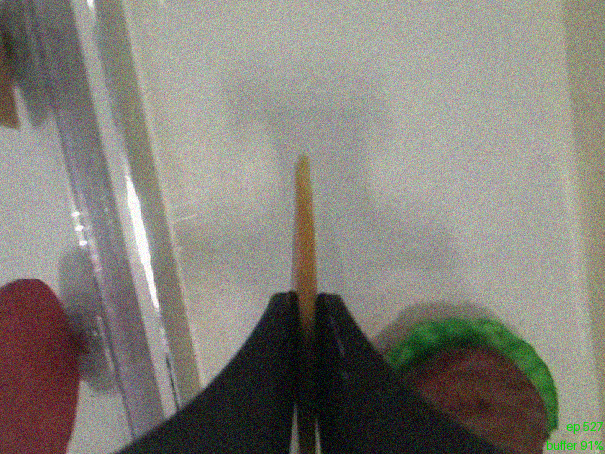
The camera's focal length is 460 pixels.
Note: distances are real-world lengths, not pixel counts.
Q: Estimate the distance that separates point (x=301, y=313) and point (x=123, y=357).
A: 16.6 centimetres
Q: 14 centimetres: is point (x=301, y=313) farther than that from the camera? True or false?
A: false
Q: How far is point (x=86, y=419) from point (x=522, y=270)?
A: 24.8 centimetres
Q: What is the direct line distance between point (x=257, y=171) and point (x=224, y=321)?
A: 8.1 centimetres
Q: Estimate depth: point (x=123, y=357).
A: 23.5 centimetres
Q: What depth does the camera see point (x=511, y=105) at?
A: 25.4 centimetres
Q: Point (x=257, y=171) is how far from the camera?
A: 24.1 centimetres
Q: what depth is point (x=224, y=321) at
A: 24.5 centimetres
